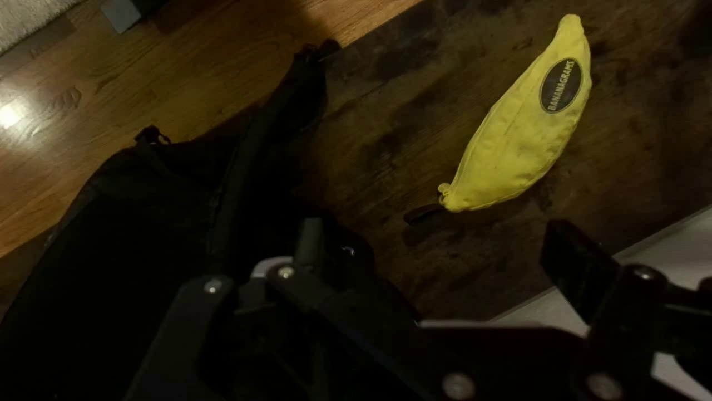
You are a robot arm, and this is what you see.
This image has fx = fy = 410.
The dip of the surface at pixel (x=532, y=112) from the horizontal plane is 26 degrees.
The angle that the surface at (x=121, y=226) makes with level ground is 15 degrees.
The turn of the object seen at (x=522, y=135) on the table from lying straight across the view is 59 degrees.
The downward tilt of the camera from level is 76 degrees.
